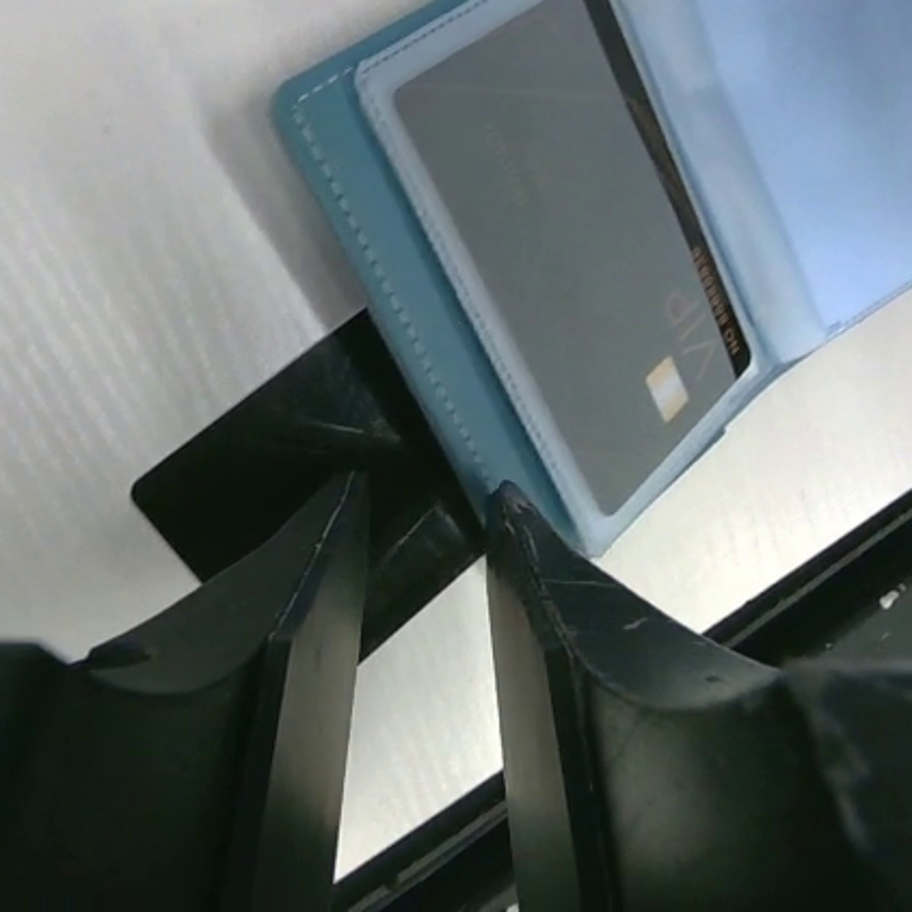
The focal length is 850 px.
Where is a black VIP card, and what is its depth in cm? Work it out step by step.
Location: (537, 135)
Edge pixels: (492, 32), (673, 448)
Apparent size = √((673 - 492)² + (448 - 32)²) = 454 px
Physical size ≈ 8.6 cm
Distance = focal length × physical size / apparent size = 850 × 8.6 / 454 = 16.1 cm
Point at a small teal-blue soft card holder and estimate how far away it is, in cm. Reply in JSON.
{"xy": [800, 14], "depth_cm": 16.6}
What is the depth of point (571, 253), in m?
0.152
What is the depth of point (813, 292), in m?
0.181
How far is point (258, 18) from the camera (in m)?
0.136
